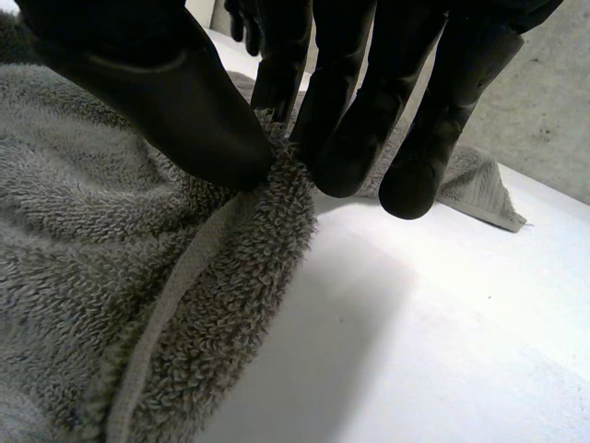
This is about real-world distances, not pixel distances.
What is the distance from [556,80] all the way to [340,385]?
2.198 feet

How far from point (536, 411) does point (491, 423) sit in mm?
29

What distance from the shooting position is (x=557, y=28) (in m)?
0.564

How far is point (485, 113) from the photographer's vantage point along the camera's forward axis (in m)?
0.648

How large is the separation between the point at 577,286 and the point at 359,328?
0.224 metres

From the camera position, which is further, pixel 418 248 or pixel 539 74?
pixel 539 74

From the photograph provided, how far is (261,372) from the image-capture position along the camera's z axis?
12.8cm

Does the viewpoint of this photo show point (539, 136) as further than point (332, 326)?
Yes

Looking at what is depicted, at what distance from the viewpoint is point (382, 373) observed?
5.67 inches

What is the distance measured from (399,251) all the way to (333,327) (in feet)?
0.308

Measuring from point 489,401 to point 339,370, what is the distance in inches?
2.62

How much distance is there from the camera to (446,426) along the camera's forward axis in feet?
0.436

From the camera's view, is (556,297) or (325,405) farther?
(556,297)

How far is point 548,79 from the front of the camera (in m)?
0.587

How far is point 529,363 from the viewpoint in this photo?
178 mm

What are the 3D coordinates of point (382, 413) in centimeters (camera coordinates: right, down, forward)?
(3.2, 7.0, 12.9)

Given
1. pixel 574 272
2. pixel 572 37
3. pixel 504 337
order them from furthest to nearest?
pixel 572 37 > pixel 574 272 > pixel 504 337

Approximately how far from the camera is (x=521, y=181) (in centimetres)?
57.7

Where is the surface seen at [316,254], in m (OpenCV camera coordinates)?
(0.014, 0.020, 0.200)

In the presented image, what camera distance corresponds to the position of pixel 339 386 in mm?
133

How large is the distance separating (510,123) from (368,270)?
58.1 cm

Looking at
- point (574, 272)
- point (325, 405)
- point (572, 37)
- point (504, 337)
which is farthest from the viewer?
point (572, 37)

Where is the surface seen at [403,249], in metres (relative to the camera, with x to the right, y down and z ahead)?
(0.072, 0.020, 0.235)
